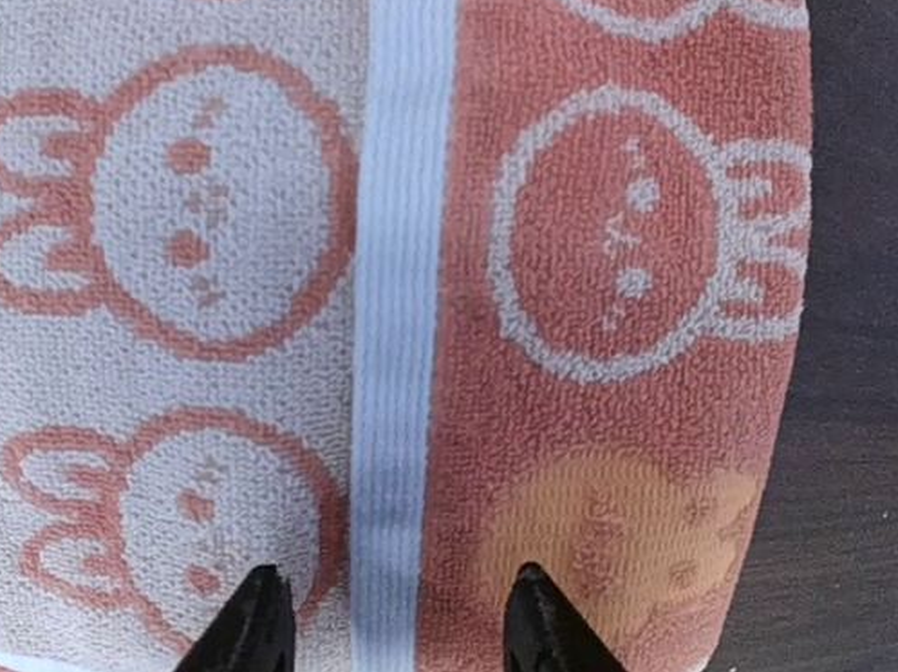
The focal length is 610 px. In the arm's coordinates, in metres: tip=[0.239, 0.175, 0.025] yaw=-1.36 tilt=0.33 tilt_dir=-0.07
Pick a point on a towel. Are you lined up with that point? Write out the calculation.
Towel: pixel (326, 219)
Spot straight below the gripper: (393, 567)
Gap right in the image ≈ -0.009 m
Gap up in the image ≈ 0.061 m
Image right, in the arm's axes = (cos(yaw), sin(yaw)) = (cos(-1.36), sin(-1.36)) = (0.209, -0.978)
Image up, in the arm's axes = (-sin(yaw), cos(yaw)) = (0.978, 0.209)
Move = gap right · image right + gap up · image up = -0.009 · (0.209, -0.978) + 0.061 · (0.978, 0.209) = (0.058, 0.022) m
Goal = tip + move = (0.239, 0.175) + (0.058, 0.022) = (0.297, 0.197) m
Length of the move = √(0.058² + 0.022²) = 0.062 m
Lined up (within 0.02 m)? 0.062 ≥ 0.02, so no
